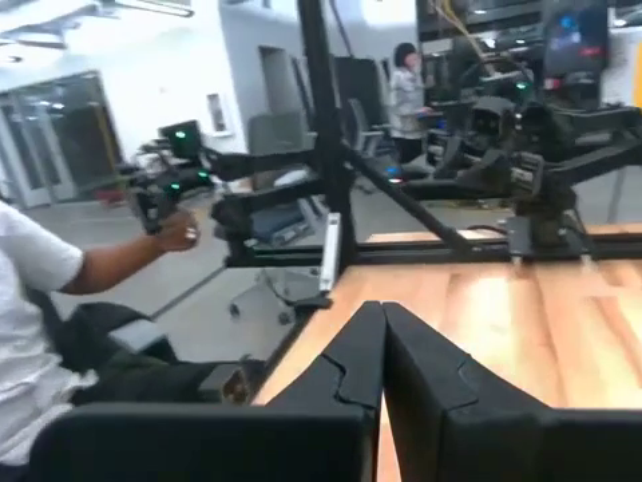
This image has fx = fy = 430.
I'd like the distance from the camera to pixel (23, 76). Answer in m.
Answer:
5.56 metres
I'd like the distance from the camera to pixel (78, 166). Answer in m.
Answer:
5.73 metres
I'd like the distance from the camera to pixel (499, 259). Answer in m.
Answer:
0.76 metres
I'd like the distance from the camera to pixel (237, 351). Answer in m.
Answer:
2.40 metres
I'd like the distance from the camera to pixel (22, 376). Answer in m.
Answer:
0.81 metres
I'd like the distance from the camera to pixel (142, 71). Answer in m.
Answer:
5.54 metres
